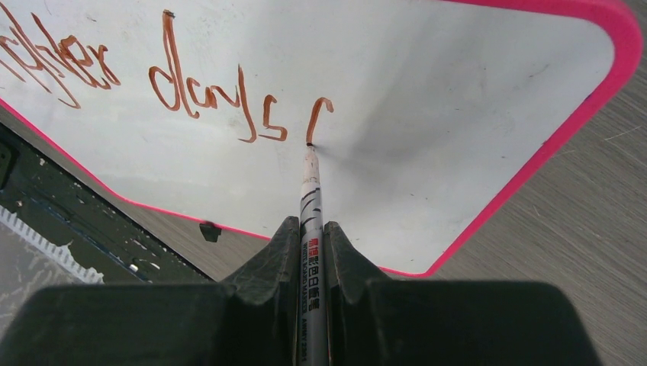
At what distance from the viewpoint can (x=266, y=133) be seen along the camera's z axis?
181mm

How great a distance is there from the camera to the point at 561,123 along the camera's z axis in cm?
11.8

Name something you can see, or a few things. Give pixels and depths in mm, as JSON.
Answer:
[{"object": "marker", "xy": [310, 191], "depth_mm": 152}, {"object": "whiteboard", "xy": [458, 91], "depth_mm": 120}]

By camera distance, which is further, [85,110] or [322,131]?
[85,110]

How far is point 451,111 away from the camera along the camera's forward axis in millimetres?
129

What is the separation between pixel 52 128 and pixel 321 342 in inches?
11.23

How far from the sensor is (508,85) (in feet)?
0.367

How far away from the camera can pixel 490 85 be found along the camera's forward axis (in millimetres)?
114

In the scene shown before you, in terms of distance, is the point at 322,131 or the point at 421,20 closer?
the point at 421,20

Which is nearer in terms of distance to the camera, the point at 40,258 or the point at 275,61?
the point at 275,61

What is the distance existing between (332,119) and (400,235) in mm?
127

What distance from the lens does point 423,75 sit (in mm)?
119

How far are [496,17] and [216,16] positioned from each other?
0.094 metres

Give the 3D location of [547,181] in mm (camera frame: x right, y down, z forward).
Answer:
(217, -5, 310)

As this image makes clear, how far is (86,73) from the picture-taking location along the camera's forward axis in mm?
178

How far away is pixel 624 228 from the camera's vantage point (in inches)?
12.08

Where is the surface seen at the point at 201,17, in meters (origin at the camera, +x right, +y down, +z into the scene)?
(-0.045, -0.064, 0.124)

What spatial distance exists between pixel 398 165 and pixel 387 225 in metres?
0.079
